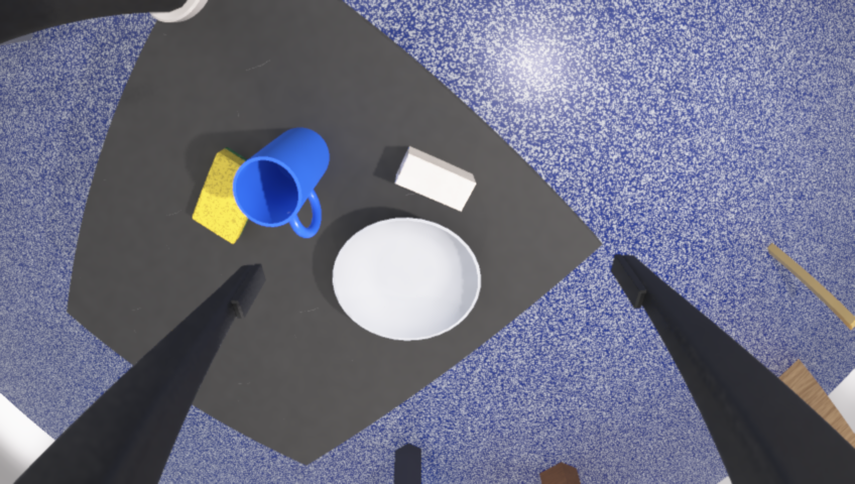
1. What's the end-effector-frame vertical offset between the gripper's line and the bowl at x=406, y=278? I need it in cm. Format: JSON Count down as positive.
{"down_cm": 23.3}
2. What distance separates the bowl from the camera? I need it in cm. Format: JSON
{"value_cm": 50.0}
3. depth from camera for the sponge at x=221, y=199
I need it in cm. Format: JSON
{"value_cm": 41.9}
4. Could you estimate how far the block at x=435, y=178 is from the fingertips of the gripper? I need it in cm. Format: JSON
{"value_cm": 31.5}
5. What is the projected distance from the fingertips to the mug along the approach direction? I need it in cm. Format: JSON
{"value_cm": 29.3}
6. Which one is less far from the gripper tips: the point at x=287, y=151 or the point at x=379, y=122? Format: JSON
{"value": "point at x=287, y=151"}
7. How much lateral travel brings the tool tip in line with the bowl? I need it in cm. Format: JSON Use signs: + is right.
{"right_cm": -3.2}
